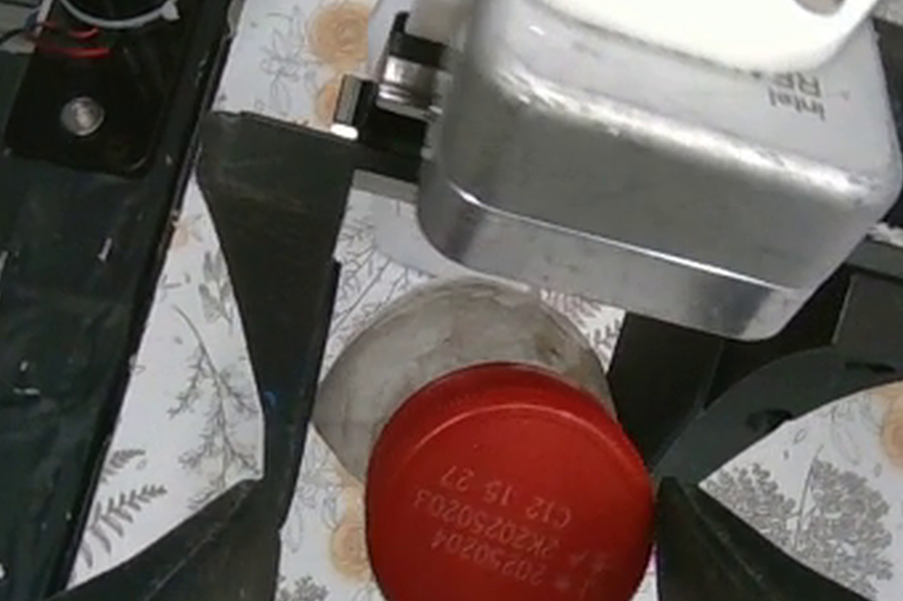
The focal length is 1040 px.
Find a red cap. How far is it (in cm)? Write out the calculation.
Position in the image: (512, 504)
Endpoints: (366, 516), (652, 516)
Apparent size = 652 − 366 = 286 px
Real size ≈ 3.8 cm
Distance from the camera = focal length × real size / apparent size = 1040 × 3.8 / 286 = 13.8 cm
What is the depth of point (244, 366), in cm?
45.9
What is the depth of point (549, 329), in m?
0.20
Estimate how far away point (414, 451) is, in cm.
13.7
